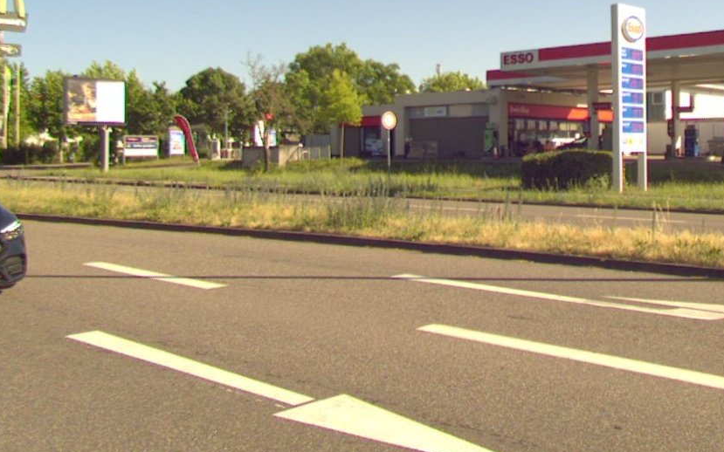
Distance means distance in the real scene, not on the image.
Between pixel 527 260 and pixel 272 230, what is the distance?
492cm

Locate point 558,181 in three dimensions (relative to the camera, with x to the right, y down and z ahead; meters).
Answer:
(7.10, -1.51, 30.89)

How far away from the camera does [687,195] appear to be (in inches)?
1065

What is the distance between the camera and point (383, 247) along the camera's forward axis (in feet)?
40.0

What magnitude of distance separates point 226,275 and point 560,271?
12.4 ft

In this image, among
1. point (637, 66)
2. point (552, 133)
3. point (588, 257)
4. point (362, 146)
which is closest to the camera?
point (588, 257)

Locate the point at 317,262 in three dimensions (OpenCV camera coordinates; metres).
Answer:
(-0.53, 0.43, 11.30)

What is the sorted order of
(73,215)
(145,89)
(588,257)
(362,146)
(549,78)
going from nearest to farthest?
1. (588,257)
2. (73,215)
3. (549,78)
4. (145,89)
5. (362,146)

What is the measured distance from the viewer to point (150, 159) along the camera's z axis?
6925 centimetres

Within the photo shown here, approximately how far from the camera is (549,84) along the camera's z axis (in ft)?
162

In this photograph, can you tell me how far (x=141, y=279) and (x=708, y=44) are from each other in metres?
30.9

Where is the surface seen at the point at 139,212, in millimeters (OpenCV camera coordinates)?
(-4106, -297, 17233)

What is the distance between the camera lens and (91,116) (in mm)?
55720

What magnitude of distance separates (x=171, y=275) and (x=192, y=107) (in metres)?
63.3

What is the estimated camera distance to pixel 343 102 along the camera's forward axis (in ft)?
130

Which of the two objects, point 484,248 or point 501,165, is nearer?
point 484,248

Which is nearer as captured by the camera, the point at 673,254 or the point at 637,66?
the point at 673,254

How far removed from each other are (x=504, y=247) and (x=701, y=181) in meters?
23.9

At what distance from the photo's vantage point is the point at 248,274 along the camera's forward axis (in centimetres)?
1041

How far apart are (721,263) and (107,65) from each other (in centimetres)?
6973

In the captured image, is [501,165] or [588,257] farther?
[501,165]

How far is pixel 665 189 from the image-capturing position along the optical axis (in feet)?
91.4

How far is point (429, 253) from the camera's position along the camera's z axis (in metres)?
11.6
